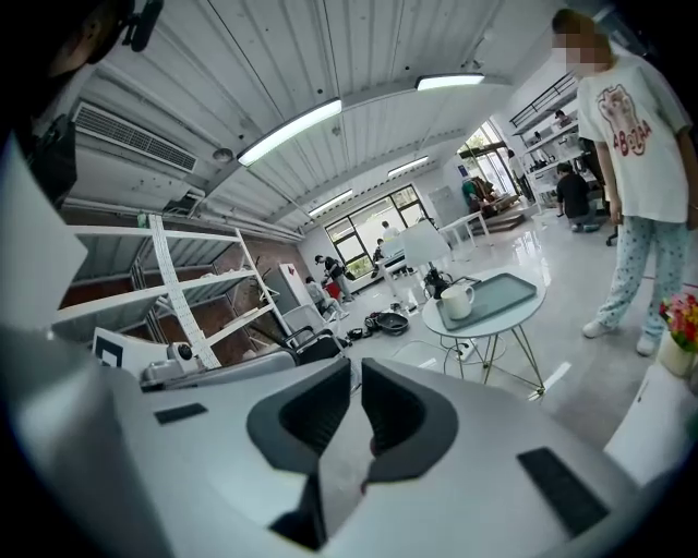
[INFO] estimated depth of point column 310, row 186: 329 centimetres.
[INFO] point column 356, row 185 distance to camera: 417 centimetres.
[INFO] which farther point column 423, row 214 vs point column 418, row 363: Point column 423, row 214.
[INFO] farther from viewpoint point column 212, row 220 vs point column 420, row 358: Point column 212, row 220.
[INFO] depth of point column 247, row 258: 169 centimetres.
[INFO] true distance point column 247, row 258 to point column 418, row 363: 205 centimetres.
